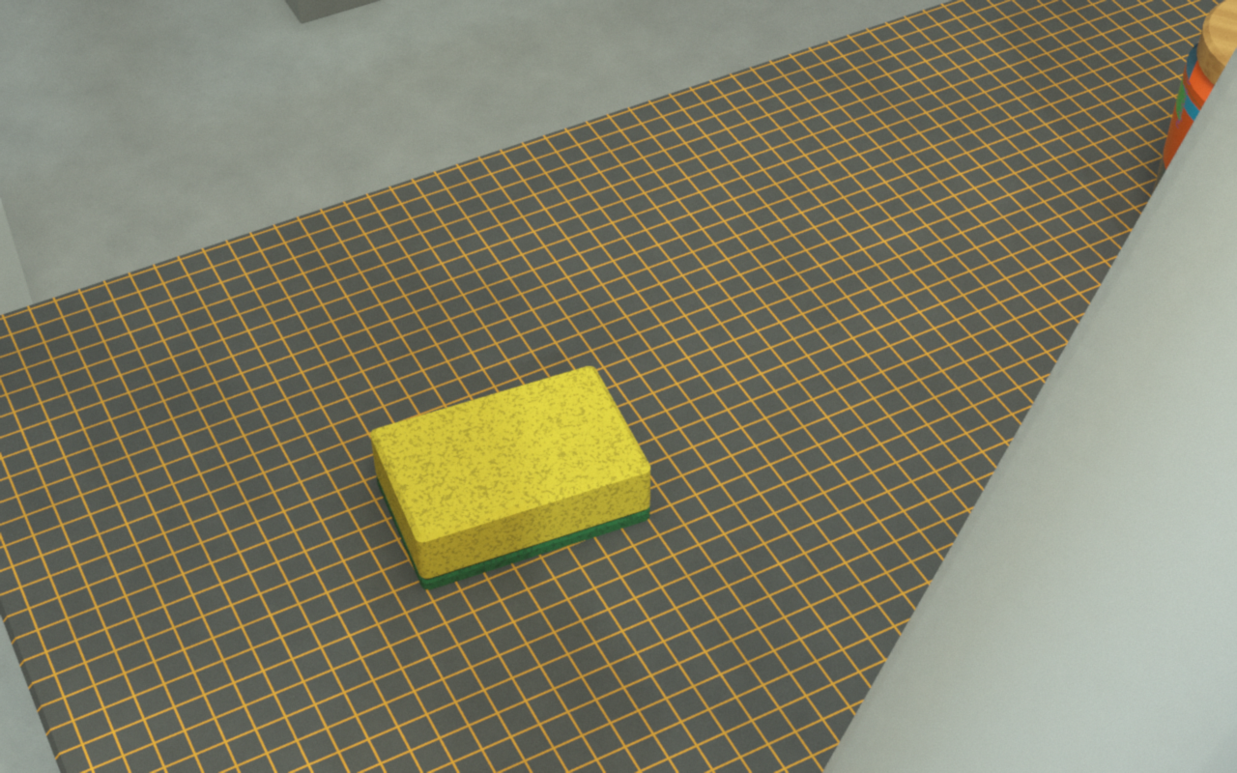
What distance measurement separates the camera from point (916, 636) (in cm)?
28.9

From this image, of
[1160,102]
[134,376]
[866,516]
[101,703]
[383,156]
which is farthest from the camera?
[383,156]

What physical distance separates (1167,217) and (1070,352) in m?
0.033

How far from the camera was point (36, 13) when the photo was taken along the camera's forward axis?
218.5 cm

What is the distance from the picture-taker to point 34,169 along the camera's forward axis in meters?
1.998

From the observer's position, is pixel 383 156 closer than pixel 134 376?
No

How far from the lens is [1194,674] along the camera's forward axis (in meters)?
0.240

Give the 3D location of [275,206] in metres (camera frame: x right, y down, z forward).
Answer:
(-0.344, -0.181, 1.957)

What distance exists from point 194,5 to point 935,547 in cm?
164.5

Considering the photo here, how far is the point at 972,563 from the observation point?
268 mm

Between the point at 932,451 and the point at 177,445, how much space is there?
0.300m

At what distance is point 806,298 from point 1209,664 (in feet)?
1.977

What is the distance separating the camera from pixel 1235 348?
207 millimetres

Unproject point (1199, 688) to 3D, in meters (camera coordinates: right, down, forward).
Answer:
(0.072, 0.037, 0.242)

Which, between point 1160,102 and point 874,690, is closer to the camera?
point 874,690

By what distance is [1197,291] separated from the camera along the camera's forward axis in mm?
209

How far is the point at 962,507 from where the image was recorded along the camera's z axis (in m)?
0.755
